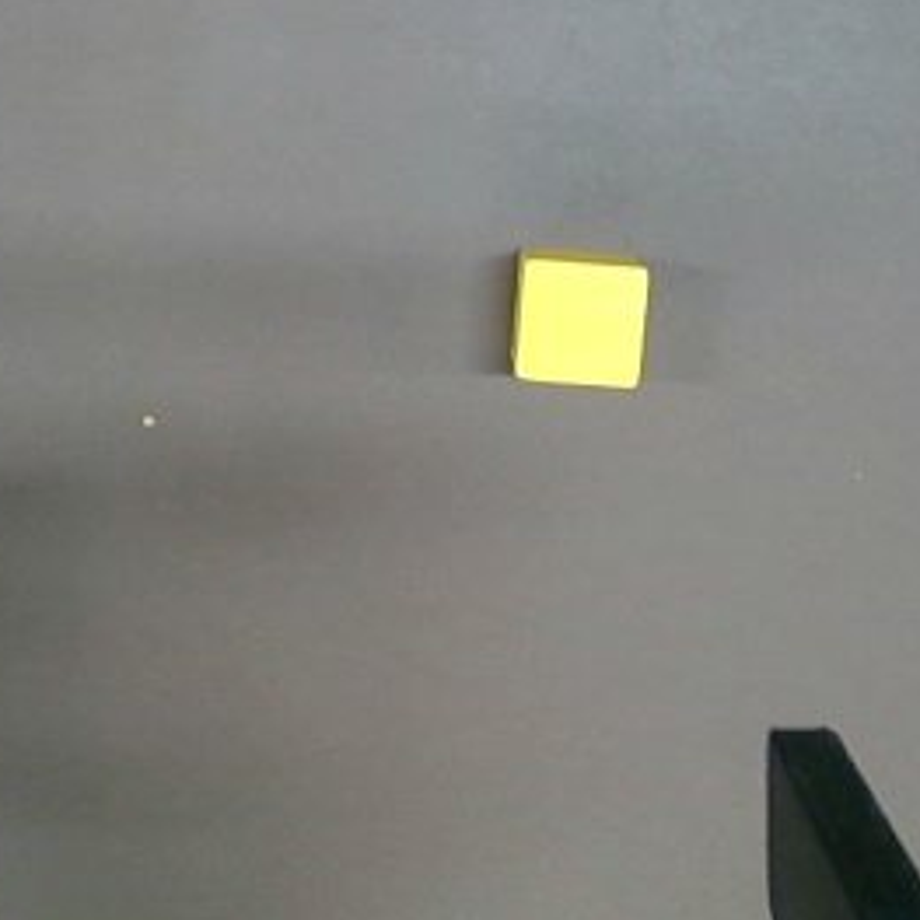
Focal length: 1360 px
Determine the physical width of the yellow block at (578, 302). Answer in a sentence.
It measures about 51 millimeters.
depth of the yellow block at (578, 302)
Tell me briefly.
535 millimeters or so.
